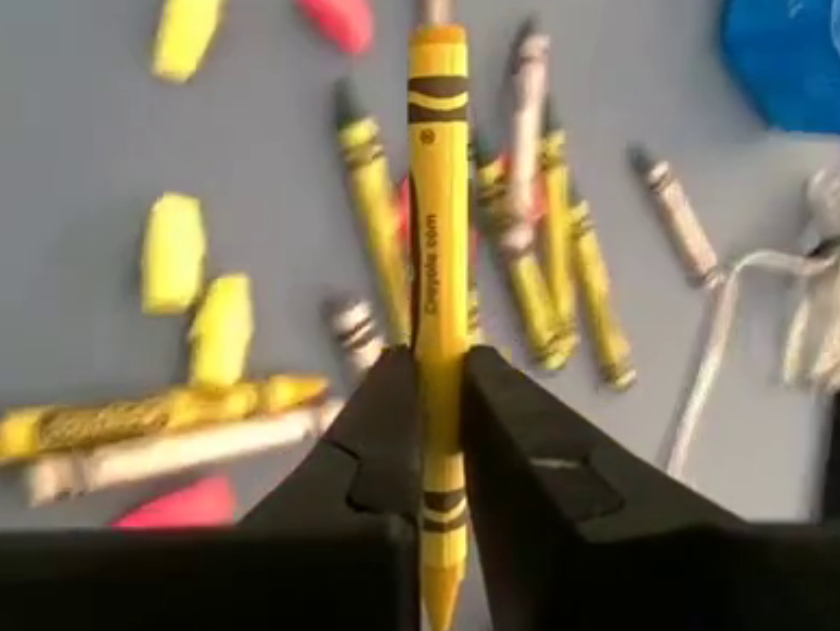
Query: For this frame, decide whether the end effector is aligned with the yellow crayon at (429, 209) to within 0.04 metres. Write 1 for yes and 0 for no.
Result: 1
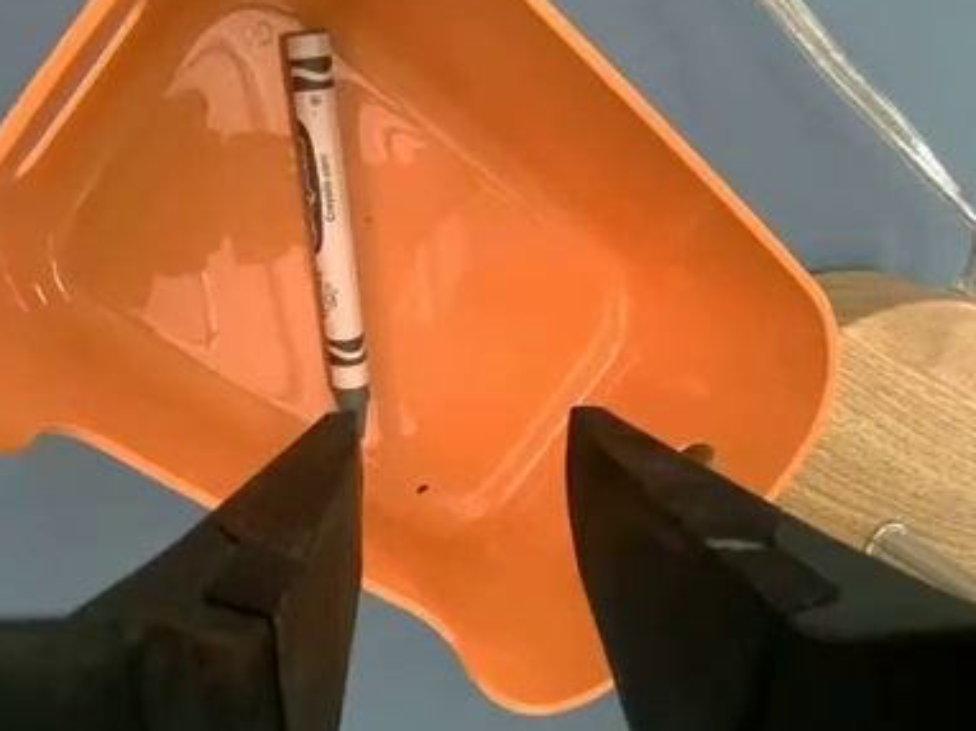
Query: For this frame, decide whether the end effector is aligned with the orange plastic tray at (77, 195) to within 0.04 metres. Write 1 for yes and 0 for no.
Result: 0
